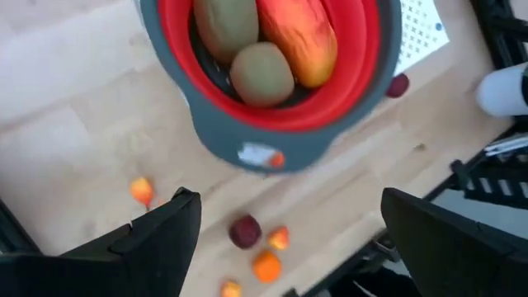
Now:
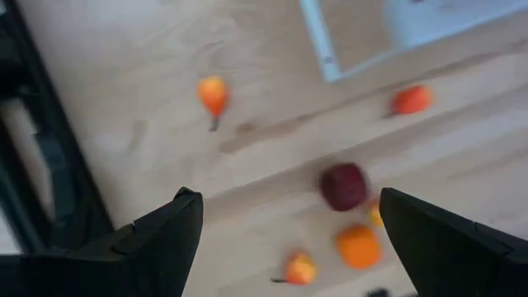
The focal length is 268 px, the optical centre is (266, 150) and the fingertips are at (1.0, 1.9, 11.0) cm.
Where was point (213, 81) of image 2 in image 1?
[141, 183]
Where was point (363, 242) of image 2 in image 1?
[268, 263]
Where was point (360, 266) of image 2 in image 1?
[269, 279]
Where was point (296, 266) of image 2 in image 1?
[226, 292]
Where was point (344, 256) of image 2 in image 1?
[257, 276]
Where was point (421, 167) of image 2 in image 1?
[296, 203]
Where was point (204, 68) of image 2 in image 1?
[131, 174]
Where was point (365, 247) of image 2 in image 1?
[269, 265]
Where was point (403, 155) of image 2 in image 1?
[280, 200]
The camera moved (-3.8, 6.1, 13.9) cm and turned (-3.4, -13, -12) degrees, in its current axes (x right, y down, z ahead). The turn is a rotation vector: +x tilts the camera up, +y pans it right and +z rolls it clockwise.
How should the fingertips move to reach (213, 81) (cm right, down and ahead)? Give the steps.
Same point in image 1: (141, 183)
Lens distortion: small
With the camera's turn undone = (141, 183) rotated by (3.4, 13, 12) degrees = (207, 147)
Parallax in y = 147 - 81 = 66 px
Pixels from centre = 147 - 150 = -3 px
Depth = (focal length * move down - pixels from centre * move ahead) / parallax = (268 * 6.1 - (-3) * 13.9) / 66 = (1634.8 - (-41.7)) / 66 = 1676.5 / 66 = 25.4 cm
Right of the camera = (x - centre x) * depth / focal length = (213 - 266) * 25.4 / 268 = -5.0 cm
Down from the camera = (y - centre y) * depth / focal length = (81 - 150) * 25.4 / 268 = -6.5 cm
From the fingertips = (right, down, depth) - fingertips = (-5.0, -6.5, 25.4) - (1.0, 1.9, 11.0) = (-6.0, -8.4, 14.4) cm
Between the fingers? no
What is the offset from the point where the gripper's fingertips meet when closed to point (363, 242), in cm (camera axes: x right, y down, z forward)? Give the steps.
Same point in image 1: (268, 263)
Lens distortion: small
With the camera's turn undone = (268, 263) rotated by (3.4, 13, 12) degrees = (307, 251)
Parallax in x = 307 - 363 = -56 px
Pixels from centre = 307 - 266 = 41 px
Depth = (focal length * move right - pixels from centre * move ahead) / parallax = (268 * (-3.8) - 41 * 13.9) / (-56) = (-1018.4 - 569.9) / (-56) = -1588.3 / (-56) = 28.4 cm
Right of the camera = (x - centre x) * depth / focal length = (363 - 266) * 28.4 / 268 = 10.3 cm
Down from the camera = (y - centre y) * depth / focal length = (242 - 150) * 28.4 / 268 = 9.7 cm
From the fingertips = (right, down, depth) - fingertips = (10.3, 9.7, 28.4) - (1.0, 1.9, 11.0) = (9.3, 7.8, 17.4) cm
Between the fingers? no
